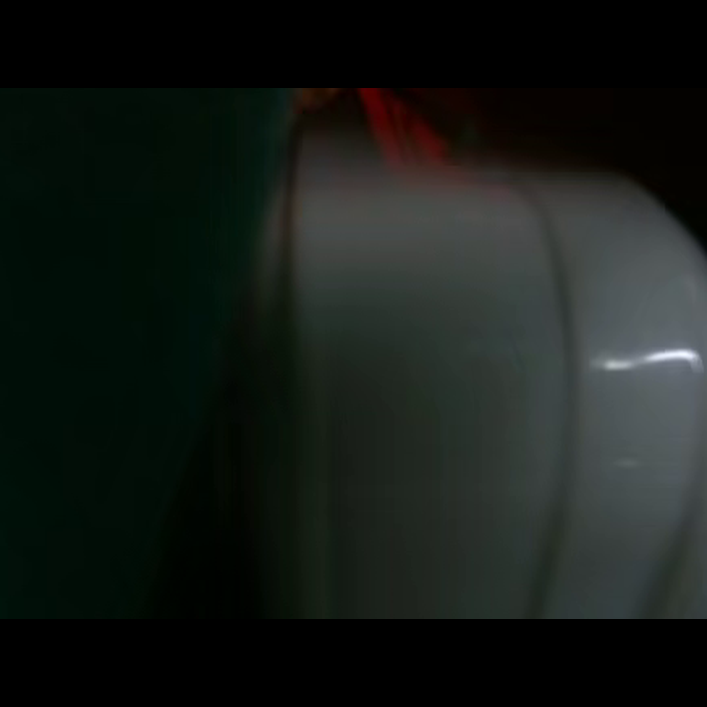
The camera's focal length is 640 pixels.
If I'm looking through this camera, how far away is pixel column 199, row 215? 6 cm
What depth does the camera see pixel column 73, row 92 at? 6 cm
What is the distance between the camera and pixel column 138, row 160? 6 cm
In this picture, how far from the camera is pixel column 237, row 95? 6 cm
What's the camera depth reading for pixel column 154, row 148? 6 cm
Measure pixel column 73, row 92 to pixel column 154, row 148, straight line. 1 cm
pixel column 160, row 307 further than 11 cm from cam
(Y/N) N
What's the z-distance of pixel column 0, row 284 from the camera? 6 cm
